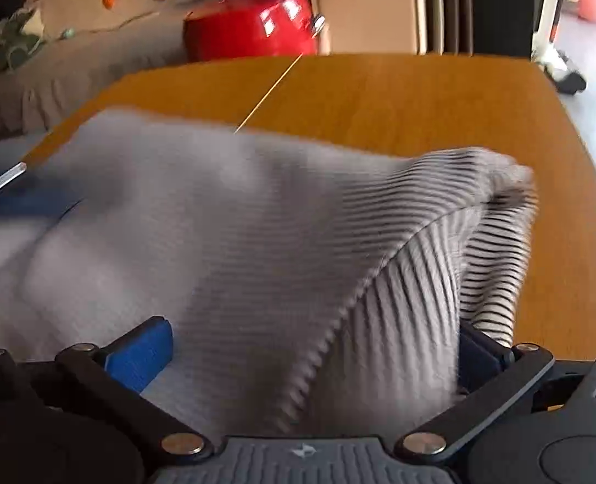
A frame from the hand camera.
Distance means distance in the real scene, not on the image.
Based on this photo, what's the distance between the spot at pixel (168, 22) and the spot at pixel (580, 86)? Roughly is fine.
1615mm
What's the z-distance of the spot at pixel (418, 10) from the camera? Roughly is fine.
752mm
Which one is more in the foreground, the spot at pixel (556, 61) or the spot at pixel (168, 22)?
the spot at pixel (168, 22)
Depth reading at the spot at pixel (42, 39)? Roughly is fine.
1579mm
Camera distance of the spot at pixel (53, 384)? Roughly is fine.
77mm
